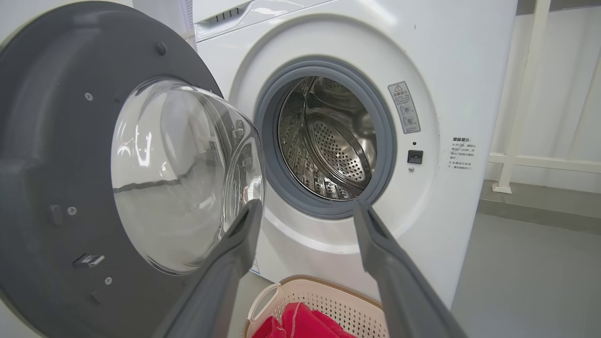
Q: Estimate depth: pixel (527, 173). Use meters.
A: 1.102 meters
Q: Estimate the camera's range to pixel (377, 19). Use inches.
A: 13.0 inches
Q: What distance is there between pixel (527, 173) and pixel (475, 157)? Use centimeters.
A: 117.3 centimeters
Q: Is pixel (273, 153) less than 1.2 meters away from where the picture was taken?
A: yes
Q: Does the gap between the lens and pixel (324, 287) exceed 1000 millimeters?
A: no
